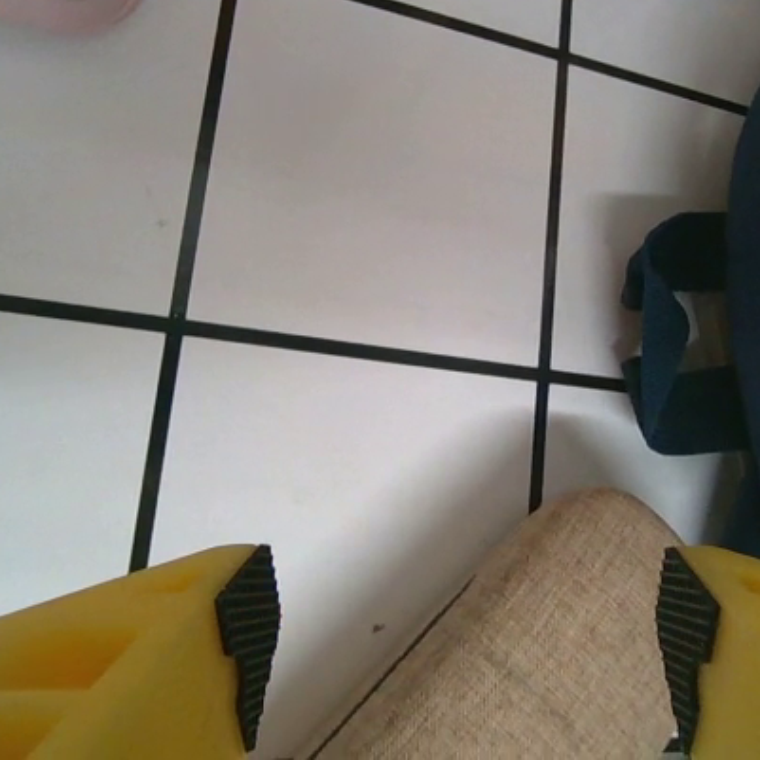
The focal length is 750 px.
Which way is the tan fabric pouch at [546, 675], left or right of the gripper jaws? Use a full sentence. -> Measured against the claw, the tan fabric pouch at [546, 675] lies right.
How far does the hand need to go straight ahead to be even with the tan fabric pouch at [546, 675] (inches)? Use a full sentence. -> Along the gripper's pointing direction, the tan fabric pouch at [546, 675] lies ahead of the fingertips by 1.6 inches.
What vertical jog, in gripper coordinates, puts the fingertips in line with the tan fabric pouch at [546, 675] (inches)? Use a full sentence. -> The up/down move of the end effector in its own frame that lines it up with the tan fabric pouch at [546, 675] is 2.8 inches down.
